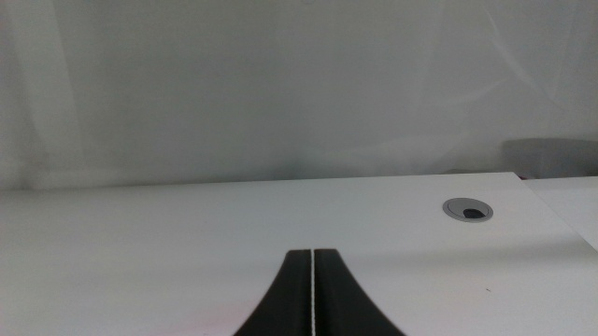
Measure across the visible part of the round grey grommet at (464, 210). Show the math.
Real size ≈ 5.7 cm
Endpoints: (443, 210), (491, 210)
Apparent size = 491 − 443 = 48 px
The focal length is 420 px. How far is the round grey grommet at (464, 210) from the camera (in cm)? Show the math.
Depth = focal length × real size / apparent size = 420 × 5.7 / 48 = 49.9 cm
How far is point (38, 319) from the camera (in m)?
0.37
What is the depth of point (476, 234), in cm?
46.0
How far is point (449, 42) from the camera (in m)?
0.56
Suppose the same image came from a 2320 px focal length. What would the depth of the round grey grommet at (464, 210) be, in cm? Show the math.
Depth = focal length × real size / apparent size = 2320 × 5.7 / 48 = 275.5 cm
